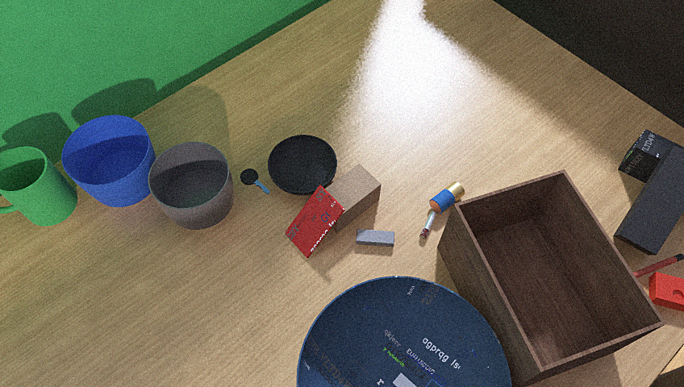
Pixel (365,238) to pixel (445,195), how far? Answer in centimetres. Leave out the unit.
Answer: 13.6
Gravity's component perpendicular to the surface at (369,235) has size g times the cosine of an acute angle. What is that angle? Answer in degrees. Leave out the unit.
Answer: 0
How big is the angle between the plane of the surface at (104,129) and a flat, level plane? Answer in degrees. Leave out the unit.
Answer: 85
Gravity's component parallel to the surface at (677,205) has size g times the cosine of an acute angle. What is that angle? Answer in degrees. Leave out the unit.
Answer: 62
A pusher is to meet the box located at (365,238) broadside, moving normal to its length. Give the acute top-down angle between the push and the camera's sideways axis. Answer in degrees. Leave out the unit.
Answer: 86
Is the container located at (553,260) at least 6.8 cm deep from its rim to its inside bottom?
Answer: Yes
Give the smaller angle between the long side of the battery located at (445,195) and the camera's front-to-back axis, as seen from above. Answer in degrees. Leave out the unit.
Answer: 49
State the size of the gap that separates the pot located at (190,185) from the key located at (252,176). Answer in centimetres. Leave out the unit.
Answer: 1.5
